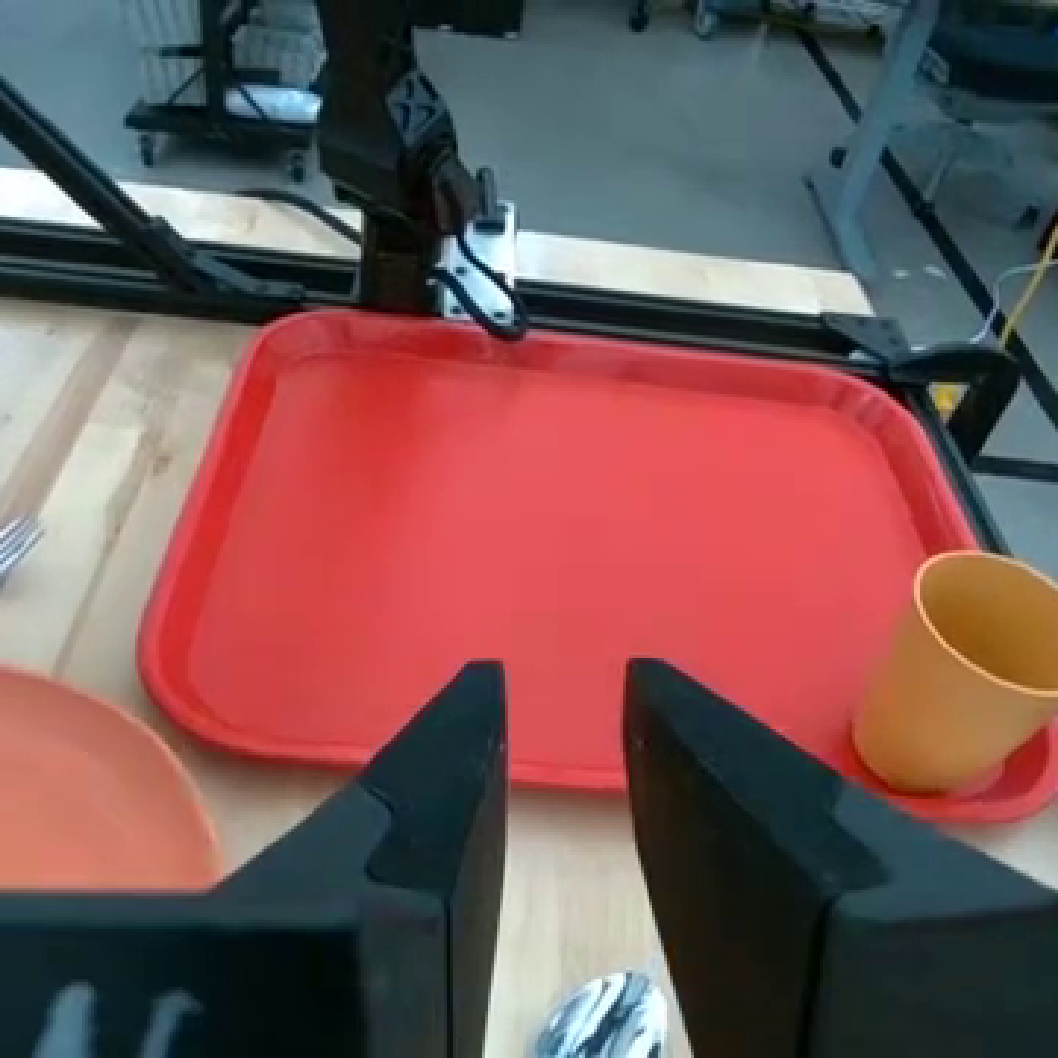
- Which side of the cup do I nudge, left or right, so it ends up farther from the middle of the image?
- left
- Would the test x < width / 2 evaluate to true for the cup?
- no
